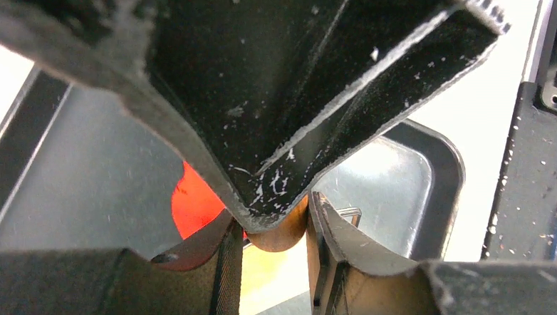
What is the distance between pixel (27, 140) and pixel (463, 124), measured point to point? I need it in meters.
0.367 meters or so.

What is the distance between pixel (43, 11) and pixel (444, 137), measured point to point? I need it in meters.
0.278 meters or so.

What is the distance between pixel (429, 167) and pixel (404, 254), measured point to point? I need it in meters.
0.081 meters or so.

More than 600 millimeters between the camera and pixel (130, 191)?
no

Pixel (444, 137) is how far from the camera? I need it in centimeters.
Roughly 25.6 centimeters from the viewpoint.

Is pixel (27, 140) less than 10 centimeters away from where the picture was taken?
no

